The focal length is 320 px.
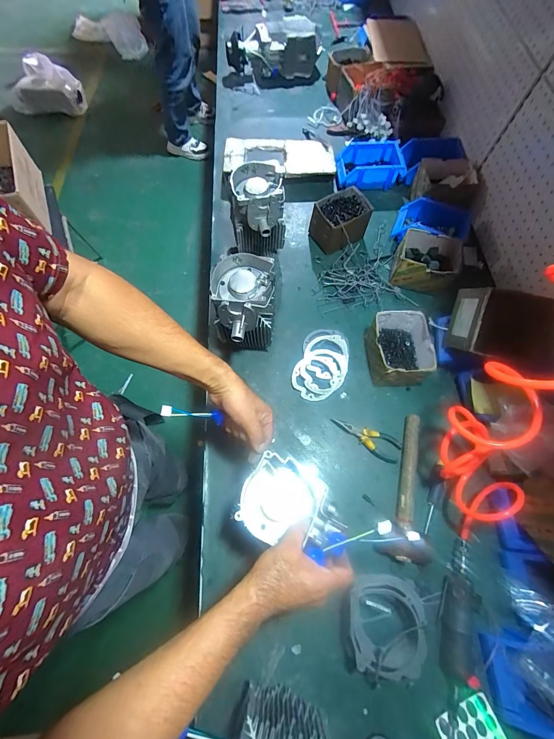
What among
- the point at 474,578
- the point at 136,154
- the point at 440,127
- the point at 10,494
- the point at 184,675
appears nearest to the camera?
the point at 10,494

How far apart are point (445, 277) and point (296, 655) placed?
835 millimetres

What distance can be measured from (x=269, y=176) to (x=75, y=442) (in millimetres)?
690

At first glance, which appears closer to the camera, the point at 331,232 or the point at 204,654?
the point at 204,654

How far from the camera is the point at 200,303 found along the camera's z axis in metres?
1.78

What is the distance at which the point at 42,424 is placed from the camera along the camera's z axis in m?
0.25

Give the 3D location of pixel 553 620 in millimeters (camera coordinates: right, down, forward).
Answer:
(436, 395, 502)

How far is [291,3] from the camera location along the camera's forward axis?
4.235 feet

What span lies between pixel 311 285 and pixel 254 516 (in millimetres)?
589

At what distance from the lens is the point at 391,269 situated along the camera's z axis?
88.3 cm

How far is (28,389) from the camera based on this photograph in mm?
237

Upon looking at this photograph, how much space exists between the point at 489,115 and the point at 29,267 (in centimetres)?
112.7

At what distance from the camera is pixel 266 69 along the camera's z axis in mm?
1122

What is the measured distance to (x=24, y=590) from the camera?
0.669 feet

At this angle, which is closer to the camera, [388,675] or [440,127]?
[388,675]

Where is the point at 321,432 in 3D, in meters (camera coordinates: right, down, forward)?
(0.098, 0.140, 0.701)

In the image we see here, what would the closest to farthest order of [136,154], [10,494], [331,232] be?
1. [10,494]
2. [331,232]
3. [136,154]

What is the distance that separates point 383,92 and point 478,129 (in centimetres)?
31.5

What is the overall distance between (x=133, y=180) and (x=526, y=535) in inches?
99.01

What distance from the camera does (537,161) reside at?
704mm

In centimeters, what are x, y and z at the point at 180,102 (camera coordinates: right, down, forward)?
(-52.0, -143.5, 171.1)

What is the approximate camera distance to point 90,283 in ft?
1.20
